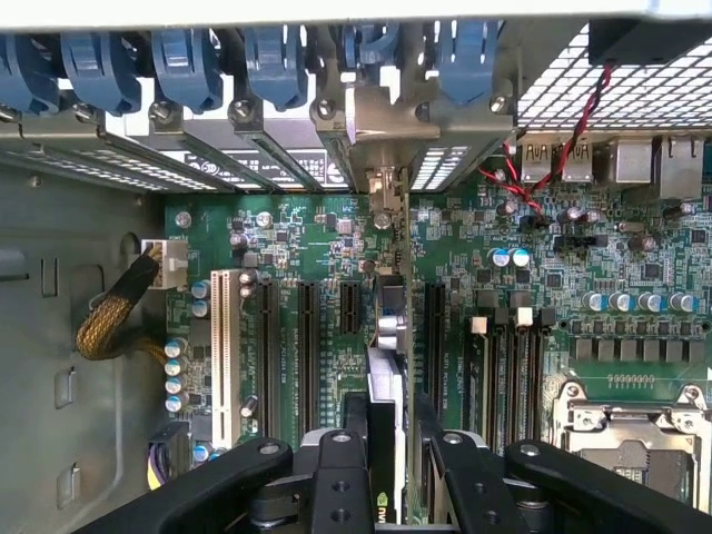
I want to know how far the gpu @ <384, 373> is from the camera. Report lengths in cm. Round it. Say it as you would aloud.
fifteen centimetres
Can you tell me which is farther away, the point at <455, 130> or the point at <255, 259>?
the point at <255, 259>
Please determine how far apart the point at <150, 18> and the gpu @ <384, 373> are. Report lengths in cm. Round it. Say it as you would aloud.
twelve centimetres
Compare the point at <249, 517> with the point at <150, 18>: which one is closer to the camera?
the point at <150, 18>
How far does the point at <596, 53> sit from the point at <249, 517> (cm)? Round it. Say it as you would aloud.
twelve centimetres
the depth at the point at <596, 53> (cm)? Round it. Say it as you would aloud.
eight centimetres
the depth at the point at <284, 419> (cm)? Round it. Say it as you would aloud.
twenty-two centimetres
depth of the point at <245, 422>
Report lengths in cm. Round it. Say it as you would aloud.
twenty-two centimetres
